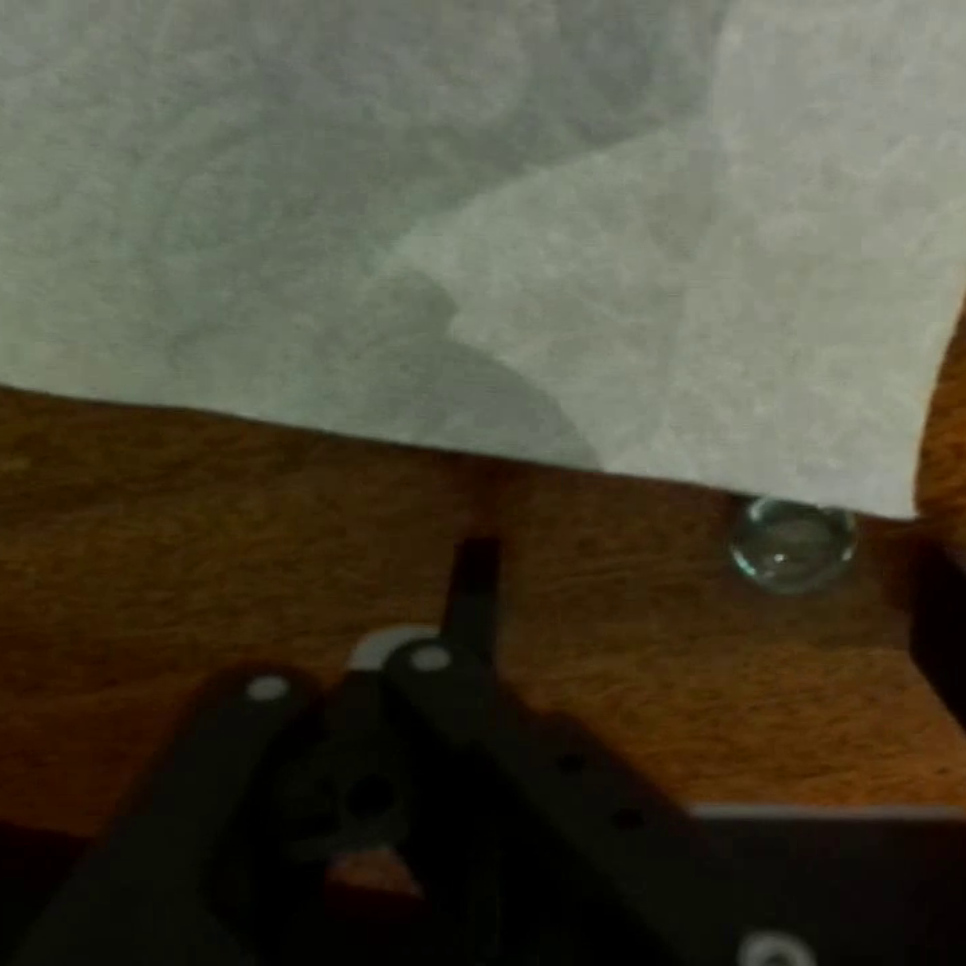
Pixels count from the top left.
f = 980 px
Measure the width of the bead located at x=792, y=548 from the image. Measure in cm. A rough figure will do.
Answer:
Around 2 cm.
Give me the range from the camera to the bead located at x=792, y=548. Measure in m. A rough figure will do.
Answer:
Around 0.16 m.
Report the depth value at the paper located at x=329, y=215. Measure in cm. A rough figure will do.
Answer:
Around 14 cm.
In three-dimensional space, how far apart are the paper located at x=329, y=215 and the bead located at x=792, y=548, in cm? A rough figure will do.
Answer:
Around 9 cm.
